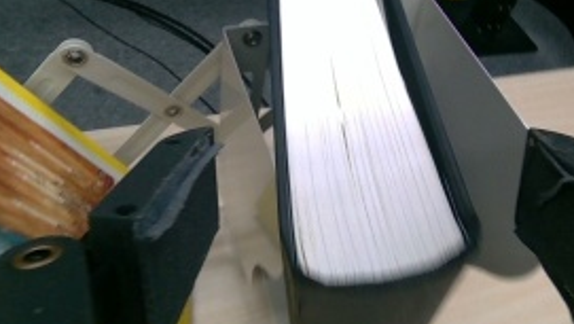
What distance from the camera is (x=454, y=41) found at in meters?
0.209

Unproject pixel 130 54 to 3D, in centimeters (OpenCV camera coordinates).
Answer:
(-42.0, -29.3, 126.7)

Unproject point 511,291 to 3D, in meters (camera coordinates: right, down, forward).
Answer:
(0.161, 0.093, 0.321)

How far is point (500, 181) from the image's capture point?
19.4 cm

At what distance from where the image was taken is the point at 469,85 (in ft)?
0.667

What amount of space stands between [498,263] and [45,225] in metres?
0.193

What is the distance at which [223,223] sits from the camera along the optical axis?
1.053ft

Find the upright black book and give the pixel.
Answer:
[356,147]

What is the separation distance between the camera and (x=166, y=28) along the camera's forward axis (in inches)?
52.90

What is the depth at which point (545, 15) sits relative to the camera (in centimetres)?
161.7

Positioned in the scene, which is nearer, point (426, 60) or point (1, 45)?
point (426, 60)

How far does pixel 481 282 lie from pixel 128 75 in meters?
0.268

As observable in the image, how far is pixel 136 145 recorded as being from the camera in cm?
25.5

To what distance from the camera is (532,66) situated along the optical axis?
4.712 ft

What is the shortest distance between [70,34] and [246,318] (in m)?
1.218

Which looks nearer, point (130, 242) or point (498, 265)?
point (130, 242)

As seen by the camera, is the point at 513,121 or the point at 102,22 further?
the point at 102,22

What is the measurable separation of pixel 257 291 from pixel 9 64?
3.809 ft
